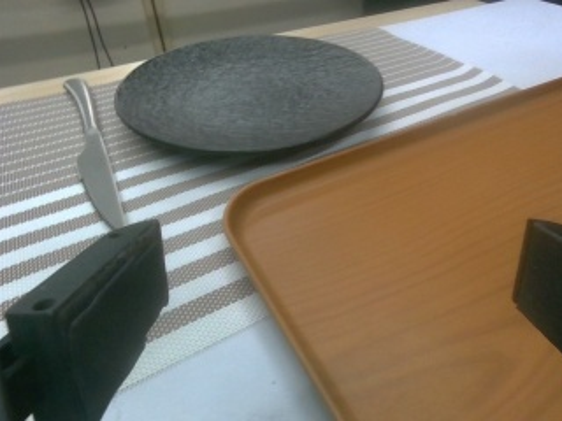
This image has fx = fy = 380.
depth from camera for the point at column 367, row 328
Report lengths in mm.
164 millimetres, roughly.
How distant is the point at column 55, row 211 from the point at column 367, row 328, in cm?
The distance is about 19.1 centimetres.
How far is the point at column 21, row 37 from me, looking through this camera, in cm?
It's about 109.4 centimetres away.
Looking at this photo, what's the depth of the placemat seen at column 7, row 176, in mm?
It's roughly 261 millimetres from the lens.
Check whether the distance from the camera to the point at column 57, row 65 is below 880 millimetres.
no
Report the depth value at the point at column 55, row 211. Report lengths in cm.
Roughly 23.3 centimetres from the viewpoint.
